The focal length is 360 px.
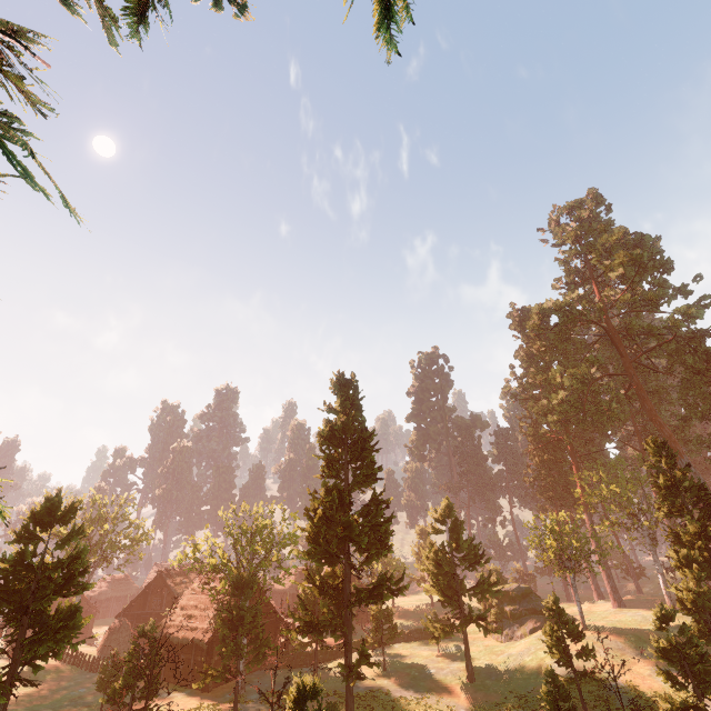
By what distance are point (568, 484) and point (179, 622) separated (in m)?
53.5

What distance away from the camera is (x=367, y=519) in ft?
81.3

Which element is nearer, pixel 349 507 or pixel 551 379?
pixel 349 507

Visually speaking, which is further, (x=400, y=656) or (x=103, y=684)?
(x=400, y=656)

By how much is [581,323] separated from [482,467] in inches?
1474

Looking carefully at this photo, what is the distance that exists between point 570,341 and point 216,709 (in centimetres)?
5411

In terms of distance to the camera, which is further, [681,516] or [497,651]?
[497,651]

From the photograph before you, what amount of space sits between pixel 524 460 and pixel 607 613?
32.5 metres

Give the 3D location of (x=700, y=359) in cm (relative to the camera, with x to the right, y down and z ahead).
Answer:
(3984, 45, 4106)

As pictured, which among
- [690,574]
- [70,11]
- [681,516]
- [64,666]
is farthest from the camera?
[64,666]

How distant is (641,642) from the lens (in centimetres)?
3028

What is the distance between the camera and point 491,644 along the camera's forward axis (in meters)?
37.2

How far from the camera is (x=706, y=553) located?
24.0 metres

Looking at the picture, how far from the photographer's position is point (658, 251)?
43.9 meters

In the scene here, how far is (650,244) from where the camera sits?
44.8 meters

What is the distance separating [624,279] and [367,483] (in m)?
45.4

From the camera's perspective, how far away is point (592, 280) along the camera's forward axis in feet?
168

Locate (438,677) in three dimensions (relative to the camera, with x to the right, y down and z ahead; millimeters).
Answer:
(7097, 27579, 30484)

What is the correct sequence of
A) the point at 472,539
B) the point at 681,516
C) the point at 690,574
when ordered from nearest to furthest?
the point at 690,574 < the point at 681,516 < the point at 472,539

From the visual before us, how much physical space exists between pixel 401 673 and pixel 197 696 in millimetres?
16939

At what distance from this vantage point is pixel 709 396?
39.8 m

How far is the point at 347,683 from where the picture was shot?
66.6ft

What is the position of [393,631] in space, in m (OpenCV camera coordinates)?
(3.53, 25.43, 32.75)
